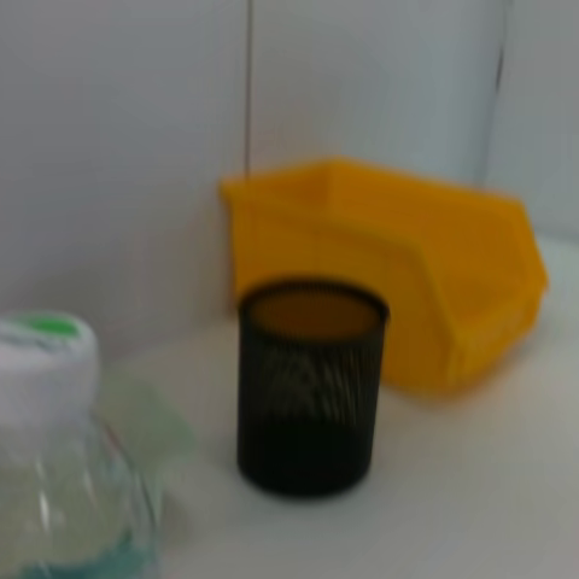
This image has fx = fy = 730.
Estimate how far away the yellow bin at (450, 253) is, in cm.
54.0
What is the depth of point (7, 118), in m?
0.41
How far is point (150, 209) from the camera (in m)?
0.50
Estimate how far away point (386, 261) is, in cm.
46.8
